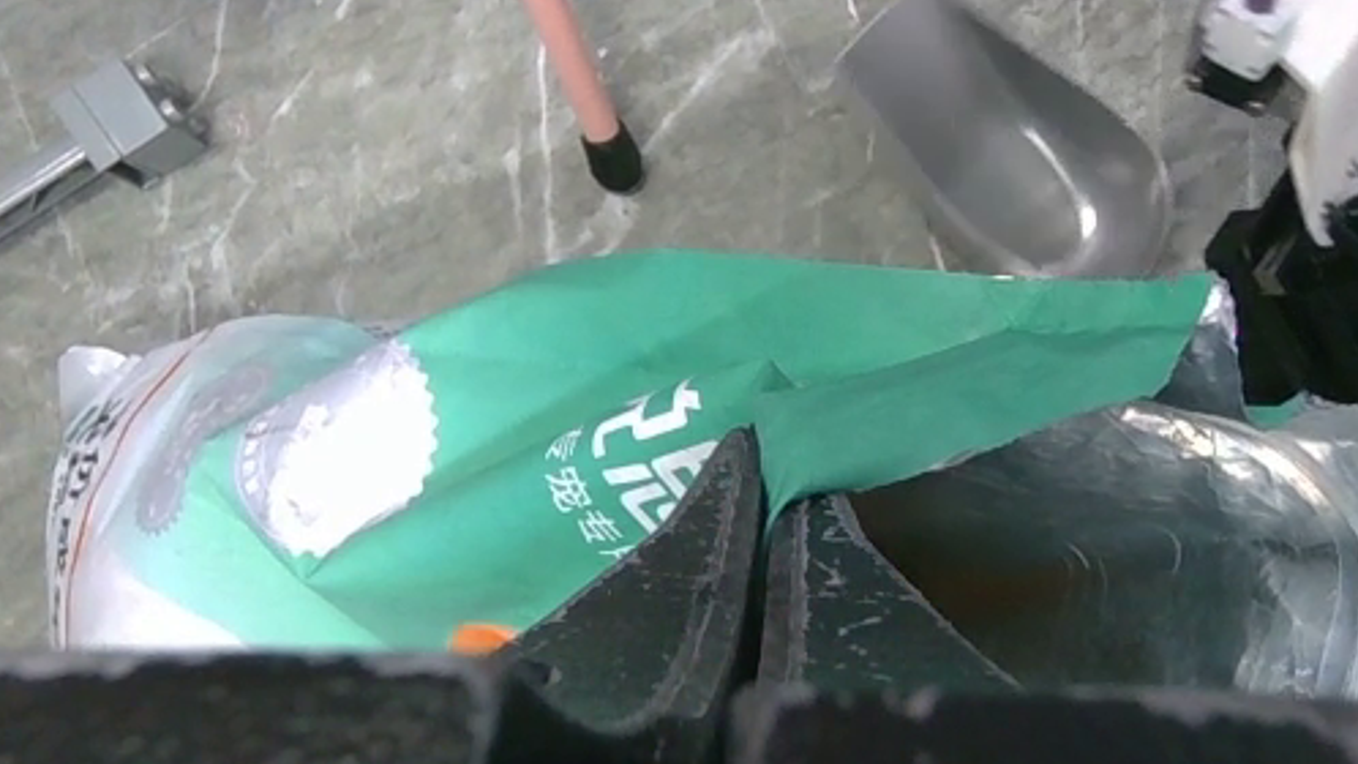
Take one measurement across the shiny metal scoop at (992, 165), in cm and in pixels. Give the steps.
Real size: about 7.4 cm
Endpoints: (934, 224), (1073, 85)
Apparent size = sqrt((1073 - 934)^2 + (224 - 85)^2) = 197 px
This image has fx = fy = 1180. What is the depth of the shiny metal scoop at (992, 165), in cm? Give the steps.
Depth = focal length * real size / apparent size = 1180 * 7.4 / 197 = 44.3 cm
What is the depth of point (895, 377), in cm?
14.4
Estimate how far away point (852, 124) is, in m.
0.470
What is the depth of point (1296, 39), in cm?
32.5
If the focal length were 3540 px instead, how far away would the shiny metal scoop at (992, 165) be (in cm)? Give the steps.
Depth = focal length * real size / apparent size = 3540 * 7.4 / 197 = 133.0 cm
